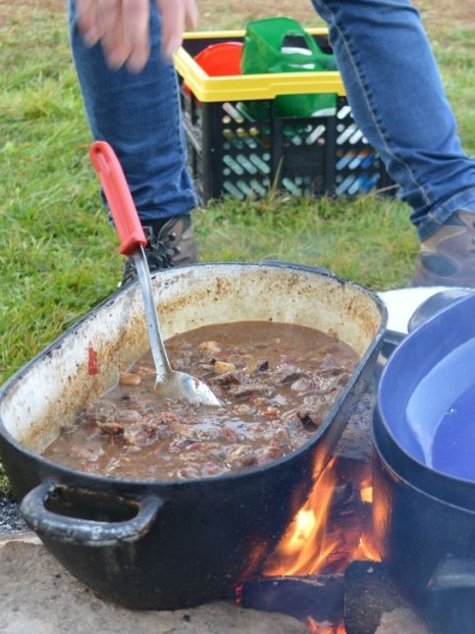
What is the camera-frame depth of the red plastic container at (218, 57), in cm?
400.8
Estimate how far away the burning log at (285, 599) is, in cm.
175.0
